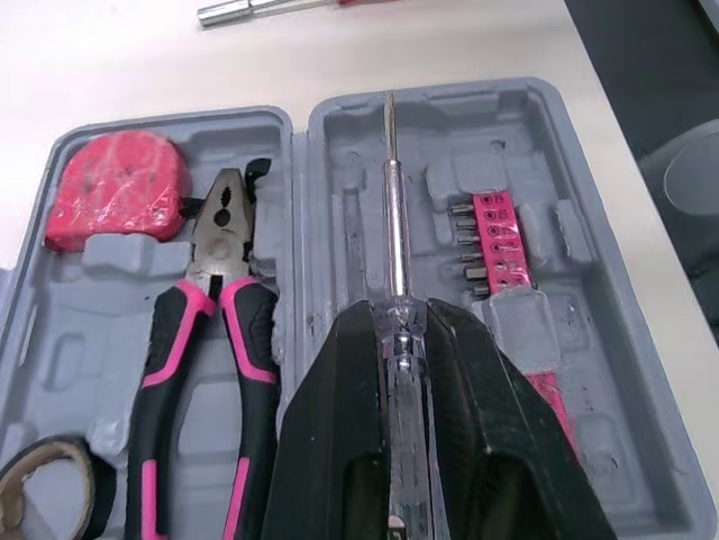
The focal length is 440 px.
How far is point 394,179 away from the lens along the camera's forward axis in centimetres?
12.1

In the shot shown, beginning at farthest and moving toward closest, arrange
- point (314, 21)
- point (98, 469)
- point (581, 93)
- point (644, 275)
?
1. point (314, 21)
2. point (581, 93)
3. point (644, 275)
4. point (98, 469)

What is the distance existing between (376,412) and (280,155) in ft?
0.58

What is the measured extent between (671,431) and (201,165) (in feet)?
0.73

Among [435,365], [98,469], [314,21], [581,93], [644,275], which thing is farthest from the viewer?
[314,21]

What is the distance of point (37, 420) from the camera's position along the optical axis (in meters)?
0.17

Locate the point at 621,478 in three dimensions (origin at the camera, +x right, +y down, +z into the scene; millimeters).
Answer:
(88, 70, 148)

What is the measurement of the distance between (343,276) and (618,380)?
4.30 inches

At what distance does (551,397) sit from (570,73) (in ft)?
0.59

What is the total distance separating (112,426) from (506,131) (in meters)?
0.21

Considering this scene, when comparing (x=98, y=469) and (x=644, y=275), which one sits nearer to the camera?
(x=98, y=469)

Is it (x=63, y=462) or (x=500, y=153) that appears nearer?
(x=63, y=462)

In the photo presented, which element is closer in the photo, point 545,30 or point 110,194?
point 110,194

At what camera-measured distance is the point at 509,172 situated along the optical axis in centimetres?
19.9

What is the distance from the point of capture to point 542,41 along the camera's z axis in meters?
0.25

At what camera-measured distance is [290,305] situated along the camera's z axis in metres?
0.17

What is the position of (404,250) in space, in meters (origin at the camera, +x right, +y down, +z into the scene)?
(0.011, -0.005, 0.112)

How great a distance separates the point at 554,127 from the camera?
0.20 meters

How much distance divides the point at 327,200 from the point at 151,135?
0.10 metres

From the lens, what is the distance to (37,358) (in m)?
0.18

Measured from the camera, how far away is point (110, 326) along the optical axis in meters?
0.18

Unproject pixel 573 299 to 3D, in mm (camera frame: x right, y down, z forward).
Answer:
(84, 12, 175)

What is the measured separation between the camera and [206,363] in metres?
0.17
